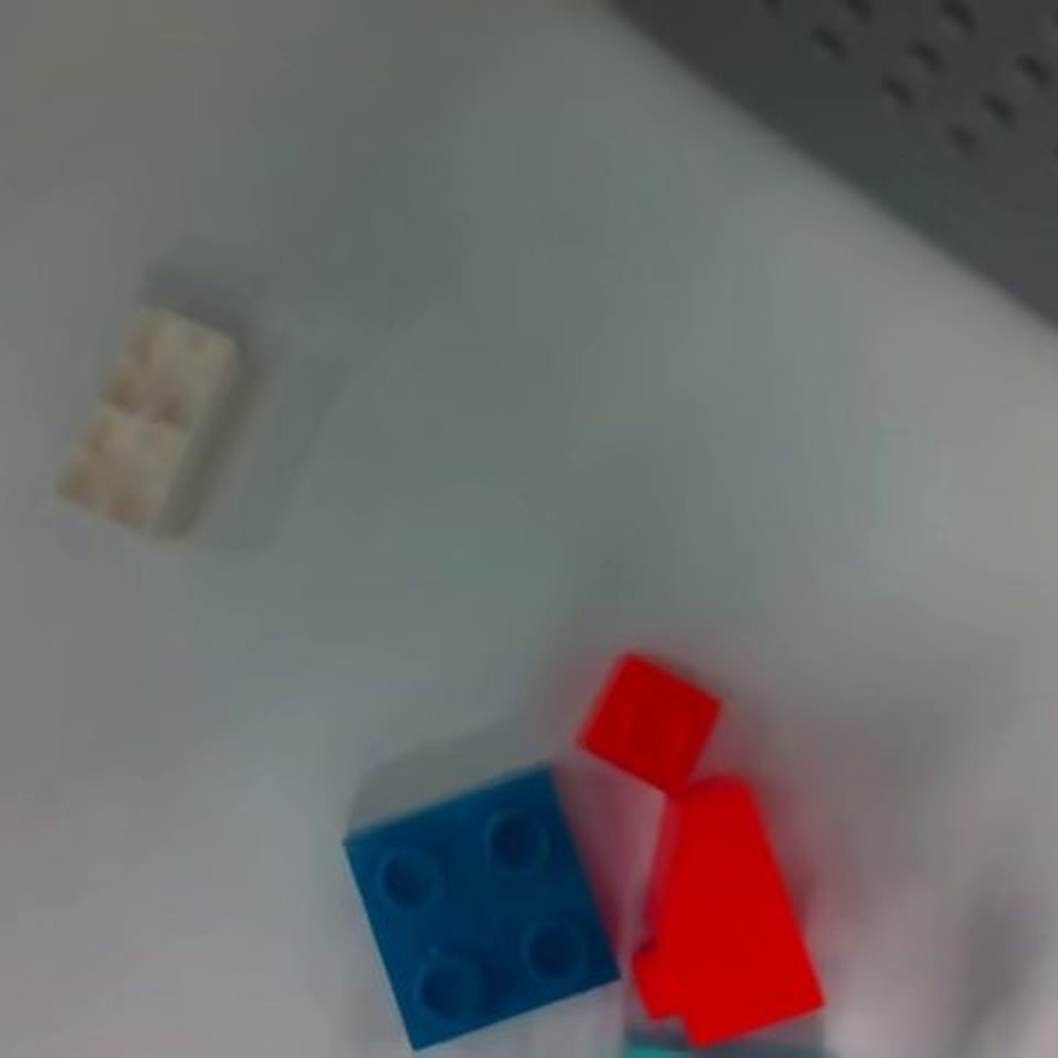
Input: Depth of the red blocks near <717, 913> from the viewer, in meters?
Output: 0.182
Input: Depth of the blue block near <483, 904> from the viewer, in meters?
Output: 0.185
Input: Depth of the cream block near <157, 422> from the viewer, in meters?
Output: 0.192
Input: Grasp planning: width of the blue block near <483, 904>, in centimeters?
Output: 3.0
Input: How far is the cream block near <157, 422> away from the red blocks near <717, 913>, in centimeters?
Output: 10.4
